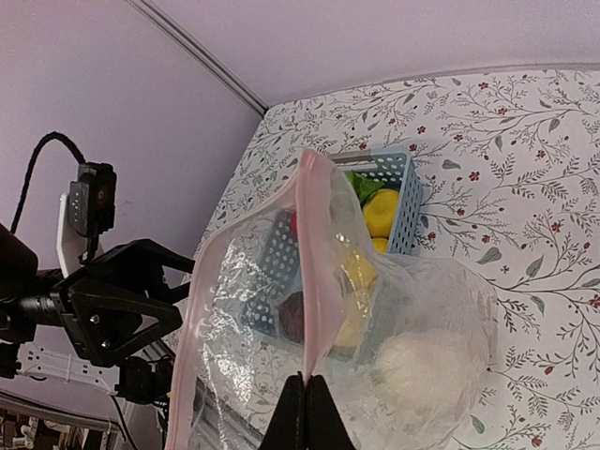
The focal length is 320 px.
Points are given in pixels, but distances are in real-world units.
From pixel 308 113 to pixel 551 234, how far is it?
59.8cm

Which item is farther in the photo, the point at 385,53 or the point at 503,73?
the point at 385,53

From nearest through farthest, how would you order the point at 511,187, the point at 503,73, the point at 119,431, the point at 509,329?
the point at 509,329 → the point at 511,187 → the point at 503,73 → the point at 119,431

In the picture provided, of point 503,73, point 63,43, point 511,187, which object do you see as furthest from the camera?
point 63,43

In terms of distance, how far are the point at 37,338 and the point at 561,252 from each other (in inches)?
38.54

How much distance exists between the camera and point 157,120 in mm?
722

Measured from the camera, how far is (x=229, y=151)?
2.924ft

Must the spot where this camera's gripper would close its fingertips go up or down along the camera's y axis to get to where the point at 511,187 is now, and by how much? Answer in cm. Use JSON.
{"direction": "up", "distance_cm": 10.0}

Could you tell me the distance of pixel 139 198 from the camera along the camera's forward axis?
28.04 inches

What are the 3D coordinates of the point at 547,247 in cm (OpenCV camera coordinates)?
(29.7, 2.9, 30.7)

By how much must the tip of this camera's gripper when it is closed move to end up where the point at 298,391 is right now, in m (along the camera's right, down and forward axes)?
(-0.002, -0.006, -0.013)

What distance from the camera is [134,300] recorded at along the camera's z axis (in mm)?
187

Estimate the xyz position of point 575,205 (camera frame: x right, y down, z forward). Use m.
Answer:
(0.344, -0.022, 0.299)

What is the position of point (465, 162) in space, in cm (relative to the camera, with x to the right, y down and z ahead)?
(24.6, -9.1, 43.2)

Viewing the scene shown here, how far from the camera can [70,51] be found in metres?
0.529

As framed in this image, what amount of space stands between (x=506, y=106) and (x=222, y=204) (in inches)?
26.40

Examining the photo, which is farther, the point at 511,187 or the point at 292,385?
the point at 511,187

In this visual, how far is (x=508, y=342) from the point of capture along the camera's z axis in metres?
0.293

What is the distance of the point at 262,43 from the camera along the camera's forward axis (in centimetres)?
67.9

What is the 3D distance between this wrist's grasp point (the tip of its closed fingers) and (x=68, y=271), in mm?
214

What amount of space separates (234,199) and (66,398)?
693mm

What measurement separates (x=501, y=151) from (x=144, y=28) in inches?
33.20

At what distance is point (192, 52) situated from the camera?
0.754 m

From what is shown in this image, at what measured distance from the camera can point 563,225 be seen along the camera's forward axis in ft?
0.989

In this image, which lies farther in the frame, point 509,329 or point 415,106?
point 415,106

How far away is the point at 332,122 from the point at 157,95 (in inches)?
17.58

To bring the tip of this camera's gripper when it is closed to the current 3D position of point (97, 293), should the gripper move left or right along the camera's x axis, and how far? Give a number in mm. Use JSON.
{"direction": "left", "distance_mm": 138}
